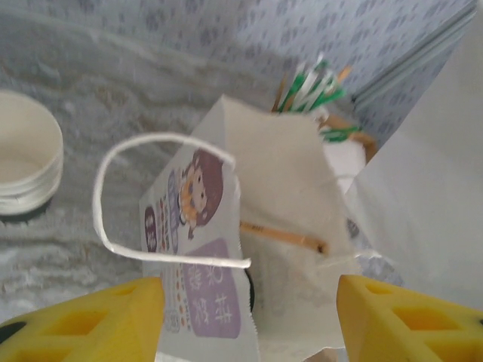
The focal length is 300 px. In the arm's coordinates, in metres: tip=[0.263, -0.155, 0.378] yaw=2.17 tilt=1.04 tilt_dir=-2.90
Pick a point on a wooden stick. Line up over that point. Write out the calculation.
Wooden stick: pixel (314, 244)
Going straight down, the gripper lands at: (102, 327)
Error right in the image ≈ 0.154 m
Error up in the image ≈ 0.071 m
Image right, in the arm's axes = (cos(yaw), sin(yaw)) = (cos(2.17), sin(2.17)) = (-0.564, 0.826)
Image up, in the arm's axes = (-sin(yaw), cos(yaw)) = (-0.826, -0.564)
Move = error right * image right + error up * image up = 0.154 * (-0.564, 0.826) + 0.071 * (-0.826, -0.564) = (-0.146, 0.087) m
New position = tip + move = (0.263, -0.155) + (-0.146, 0.087) = (0.117, -0.068) m
Distance to move = sqrt((-0.146)^2 + 0.087^2) = 0.170 m
Lined up to begin with (within 0.02 m)? 0.170 >= 0.02, so no
